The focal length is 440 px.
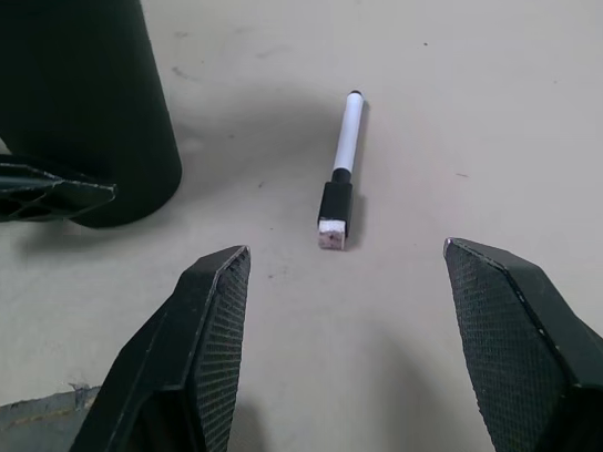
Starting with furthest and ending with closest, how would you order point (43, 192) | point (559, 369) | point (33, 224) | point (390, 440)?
1. point (33, 224)
2. point (43, 192)
3. point (390, 440)
4. point (559, 369)

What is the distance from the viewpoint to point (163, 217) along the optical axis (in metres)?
0.193

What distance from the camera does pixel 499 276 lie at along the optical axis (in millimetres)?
75

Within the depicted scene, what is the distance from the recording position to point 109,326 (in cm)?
15.8

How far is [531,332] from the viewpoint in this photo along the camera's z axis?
2.54 inches

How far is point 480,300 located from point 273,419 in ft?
0.258

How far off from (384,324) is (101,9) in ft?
0.437

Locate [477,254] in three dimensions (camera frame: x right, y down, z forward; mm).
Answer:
(35, 6, 87)

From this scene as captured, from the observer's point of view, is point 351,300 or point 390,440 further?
point 351,300

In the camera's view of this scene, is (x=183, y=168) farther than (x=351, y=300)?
Yes

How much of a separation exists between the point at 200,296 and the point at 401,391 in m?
0.086

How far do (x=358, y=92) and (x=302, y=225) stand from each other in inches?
3.35

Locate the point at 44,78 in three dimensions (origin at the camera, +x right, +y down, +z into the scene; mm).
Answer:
(-78, -45, 134)

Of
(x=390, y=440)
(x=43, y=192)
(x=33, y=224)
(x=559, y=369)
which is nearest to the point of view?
(x=559, y=369)

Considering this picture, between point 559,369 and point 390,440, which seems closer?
point 559,369

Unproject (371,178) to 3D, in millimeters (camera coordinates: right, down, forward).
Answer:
(32, -21, 196)

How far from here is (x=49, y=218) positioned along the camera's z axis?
168 millimetres

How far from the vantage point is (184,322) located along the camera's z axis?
6.8 centimetres

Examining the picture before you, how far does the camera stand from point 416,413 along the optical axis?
12.8 centimetres

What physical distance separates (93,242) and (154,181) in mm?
37

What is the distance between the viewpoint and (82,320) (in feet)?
0.527

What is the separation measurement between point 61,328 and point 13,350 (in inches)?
0.66

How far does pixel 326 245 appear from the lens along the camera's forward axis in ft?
0.567
